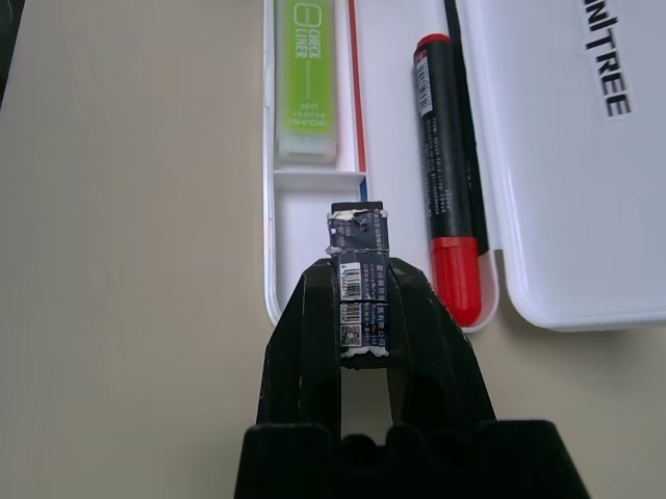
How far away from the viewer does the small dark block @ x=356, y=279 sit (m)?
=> I'd estimate 0.110 m.
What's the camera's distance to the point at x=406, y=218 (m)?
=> That's 0.166 m.
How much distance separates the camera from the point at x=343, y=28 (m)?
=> The camera is 0.183 m from the point at x=343, y=28.
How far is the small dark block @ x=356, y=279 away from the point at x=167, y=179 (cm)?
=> 9.1 cm or so.
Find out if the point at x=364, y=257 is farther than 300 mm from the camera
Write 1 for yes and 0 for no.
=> 0
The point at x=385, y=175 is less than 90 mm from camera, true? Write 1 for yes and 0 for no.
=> 0
